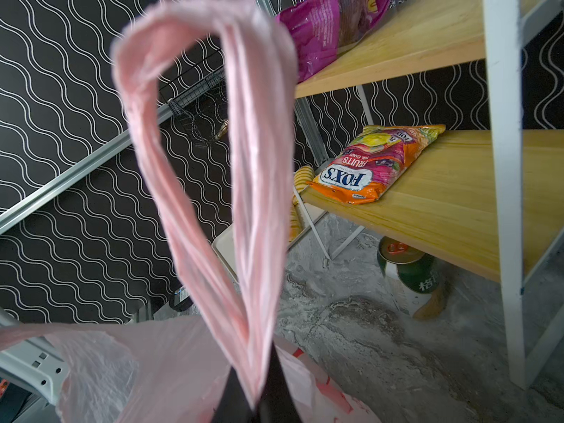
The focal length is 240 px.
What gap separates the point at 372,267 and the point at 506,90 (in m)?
0.366

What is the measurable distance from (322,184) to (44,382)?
491mm

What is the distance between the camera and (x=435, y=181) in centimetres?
31.1

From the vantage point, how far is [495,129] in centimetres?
14.3

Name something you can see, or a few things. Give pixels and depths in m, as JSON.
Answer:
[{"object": "green can", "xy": [409, 271], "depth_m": 0.308}]

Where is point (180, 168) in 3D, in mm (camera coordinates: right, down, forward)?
(-291, -116, 638)

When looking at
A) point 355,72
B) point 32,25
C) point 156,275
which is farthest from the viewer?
point 156,275

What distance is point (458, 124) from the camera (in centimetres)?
51.0

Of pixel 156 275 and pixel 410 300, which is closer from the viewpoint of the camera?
pixel 410 300

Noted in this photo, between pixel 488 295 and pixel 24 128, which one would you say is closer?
pixel 488 295

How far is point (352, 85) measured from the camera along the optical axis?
0.650ft

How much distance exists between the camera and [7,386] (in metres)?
0.553

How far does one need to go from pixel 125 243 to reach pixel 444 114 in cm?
80.7

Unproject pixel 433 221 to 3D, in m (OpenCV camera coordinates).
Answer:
(0.159, 0.009, 0.272)

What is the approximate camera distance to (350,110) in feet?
2.258

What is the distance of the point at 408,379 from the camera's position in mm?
322

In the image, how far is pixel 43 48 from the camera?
424mm

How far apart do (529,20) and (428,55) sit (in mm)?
40
